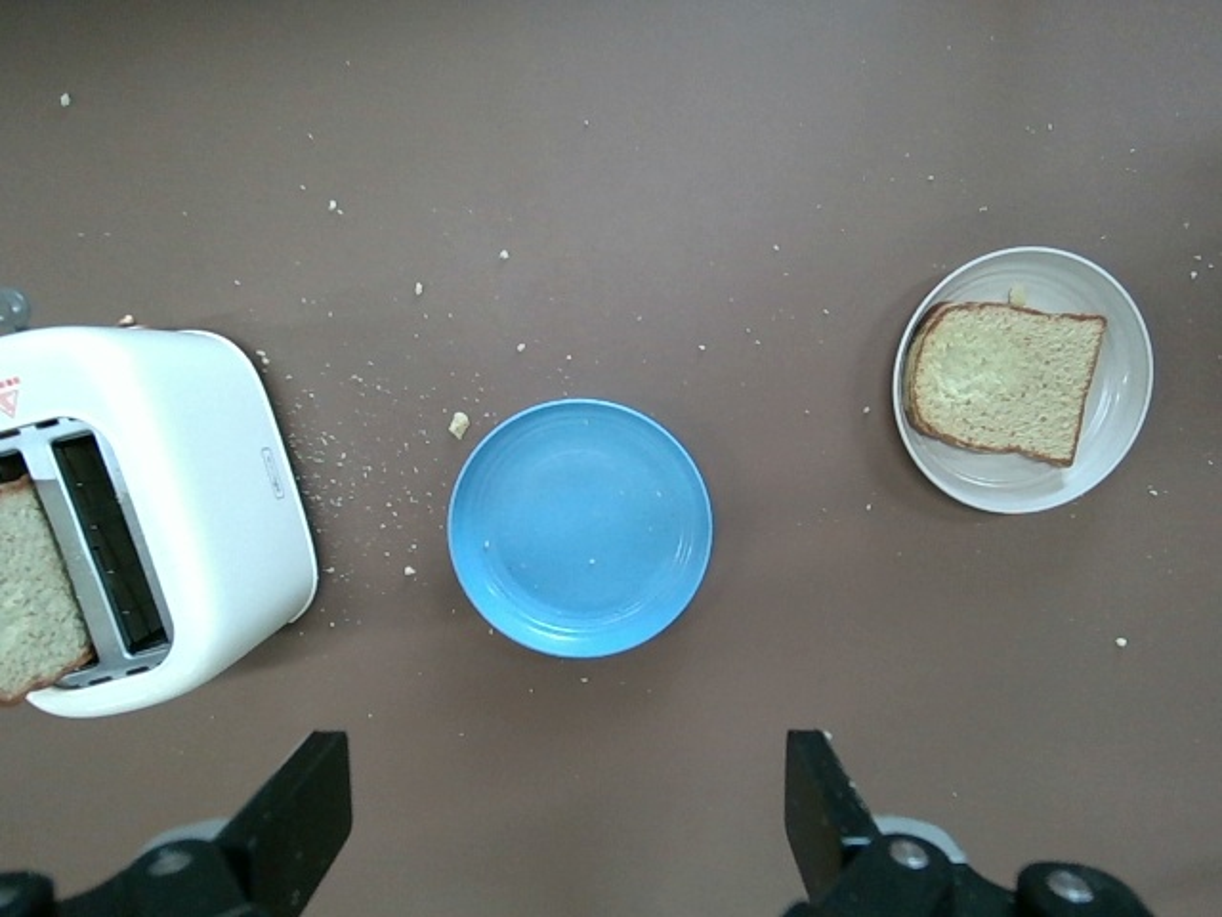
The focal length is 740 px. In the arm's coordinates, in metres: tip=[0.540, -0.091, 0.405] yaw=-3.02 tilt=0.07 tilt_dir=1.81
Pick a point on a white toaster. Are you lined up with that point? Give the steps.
White toaster: pixel (142, 430)
Going straight down, the gripper lands at: (599, 465)
Gap right in the image ~ -0.249 m
Gap up in the image ~ 0.050 m
Image right, in the arm's axes = (cos(yaw), sin(yaw)) = (cos(-3.02), sin(-3.02)) = (-0.993, -0.121)
Image up, in the arm's axes = (-sin(yaw), cos(yaw)) = (0.121, -0.993)
Move = gap right * image right + gap up * image up = -0.249 * (-0.993, -0.121) + 0.050 * (0.121, -0.993) = (0.253, -0.020) m
New position = tip + move = (0.540, -0.091) + (0.253, -0.020) = (0.793, -0.111) m
Length of the move = sqrt(0.253**2 + (-0.020)**2) = 0.254 m
Lined up (within 0.02 m)? 0.254 >= 0.02, so no
